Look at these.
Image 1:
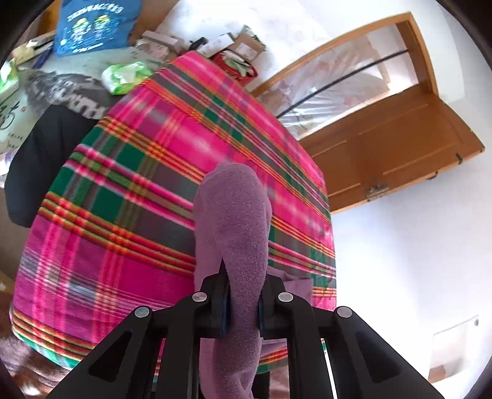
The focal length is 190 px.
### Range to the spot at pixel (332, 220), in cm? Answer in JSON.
{"value_cm": 149.4}

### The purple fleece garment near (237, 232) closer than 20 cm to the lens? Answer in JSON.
{"value": true}

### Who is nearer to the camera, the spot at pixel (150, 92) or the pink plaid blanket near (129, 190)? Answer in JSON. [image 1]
{"value": "pink plaid blanket near (129, 190)"}

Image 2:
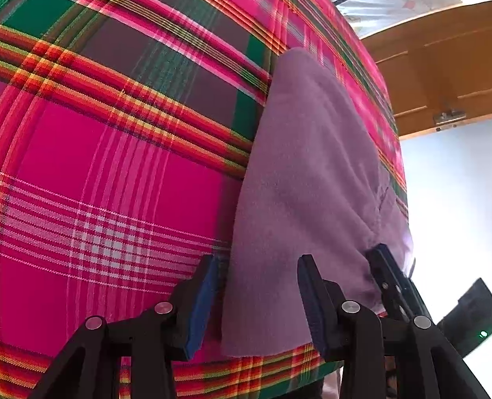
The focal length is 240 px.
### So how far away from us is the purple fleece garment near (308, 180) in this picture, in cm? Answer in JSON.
{"value_cm": 14.0}

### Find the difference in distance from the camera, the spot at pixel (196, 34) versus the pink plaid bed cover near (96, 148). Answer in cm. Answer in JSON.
{"value_cm": 4.8}

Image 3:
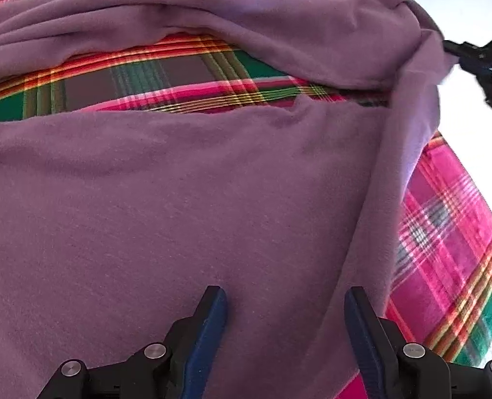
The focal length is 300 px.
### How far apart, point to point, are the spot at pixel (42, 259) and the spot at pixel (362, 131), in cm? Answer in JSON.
{"value_cm": 21.2}

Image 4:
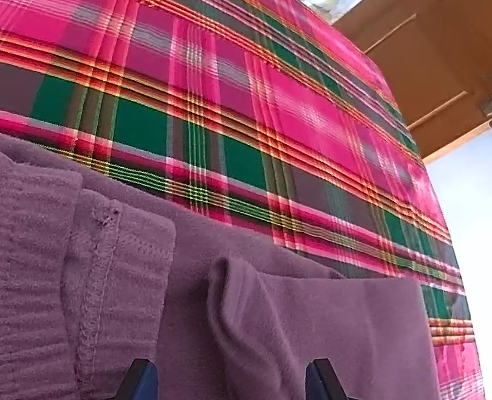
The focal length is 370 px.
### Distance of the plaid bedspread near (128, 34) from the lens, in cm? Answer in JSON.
{"value_cm": 25.3}

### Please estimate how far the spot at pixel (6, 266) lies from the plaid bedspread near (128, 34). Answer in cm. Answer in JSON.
{"value_cm": 21.2}

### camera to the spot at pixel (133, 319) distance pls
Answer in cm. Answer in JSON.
{"value_cm": 11.9}

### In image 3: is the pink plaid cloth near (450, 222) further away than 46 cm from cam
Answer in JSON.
{"value": false}

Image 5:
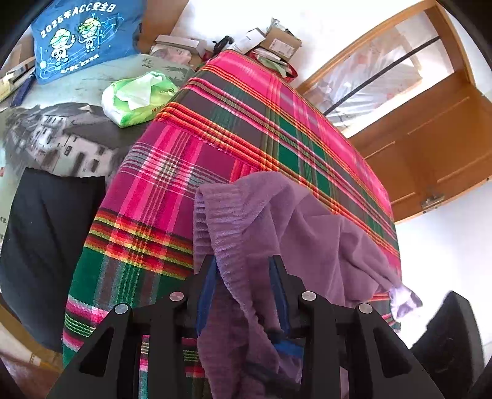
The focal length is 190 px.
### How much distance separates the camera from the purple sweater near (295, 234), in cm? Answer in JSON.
{"value_cm": 17.2}

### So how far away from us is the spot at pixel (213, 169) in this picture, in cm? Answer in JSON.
{"value_cm": 16.8}

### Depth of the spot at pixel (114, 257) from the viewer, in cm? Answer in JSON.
{"value_cm": 10.1}

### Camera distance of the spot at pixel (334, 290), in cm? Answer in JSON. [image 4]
{"value_cm": 21.2}

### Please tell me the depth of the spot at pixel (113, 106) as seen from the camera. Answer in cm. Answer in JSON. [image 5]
{"value_cm": 20.8}

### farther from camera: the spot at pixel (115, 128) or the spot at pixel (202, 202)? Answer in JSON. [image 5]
{"value": "spot at pixel (115, 128)"}

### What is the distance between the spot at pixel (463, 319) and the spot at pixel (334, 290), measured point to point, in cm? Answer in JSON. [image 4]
{"value_cm": 31.3}

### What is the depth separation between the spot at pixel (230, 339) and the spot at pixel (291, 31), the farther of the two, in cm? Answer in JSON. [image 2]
{"value_cm": 12.3}

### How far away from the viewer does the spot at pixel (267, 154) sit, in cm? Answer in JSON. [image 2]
{"value_cm": 13.6}

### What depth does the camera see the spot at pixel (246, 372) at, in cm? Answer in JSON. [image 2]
{"value_cm": 12.9}

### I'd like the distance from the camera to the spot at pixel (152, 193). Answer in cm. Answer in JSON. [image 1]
{"value_cm": 23.3}

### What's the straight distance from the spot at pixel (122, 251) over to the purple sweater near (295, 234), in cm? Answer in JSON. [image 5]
{"value_cm": 14.5}

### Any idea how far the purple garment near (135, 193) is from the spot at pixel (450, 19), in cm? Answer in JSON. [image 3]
{"value_cm": 113.1}

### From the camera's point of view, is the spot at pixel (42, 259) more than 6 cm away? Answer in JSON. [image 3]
{"value": true}

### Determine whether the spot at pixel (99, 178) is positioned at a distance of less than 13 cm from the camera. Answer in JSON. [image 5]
{"value": false}

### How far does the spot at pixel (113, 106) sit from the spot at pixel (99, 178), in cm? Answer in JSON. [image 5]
{"value_cm": 12.2}

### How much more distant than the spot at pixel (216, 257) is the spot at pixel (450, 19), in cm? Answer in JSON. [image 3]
{"value_cm": 58.2}

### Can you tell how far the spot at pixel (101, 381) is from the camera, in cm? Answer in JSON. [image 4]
{"value_cm": 10.5}

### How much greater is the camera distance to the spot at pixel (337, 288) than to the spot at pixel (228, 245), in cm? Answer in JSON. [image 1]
{"value_cm": 112.9}

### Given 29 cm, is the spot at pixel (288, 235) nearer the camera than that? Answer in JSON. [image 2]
{"value": true}

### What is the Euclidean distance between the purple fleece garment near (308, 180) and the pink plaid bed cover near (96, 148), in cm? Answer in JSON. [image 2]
{"value_cm": 11.6}

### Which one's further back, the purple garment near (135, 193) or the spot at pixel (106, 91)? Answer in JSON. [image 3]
{"value": "spot at pixel (106, 91)"}

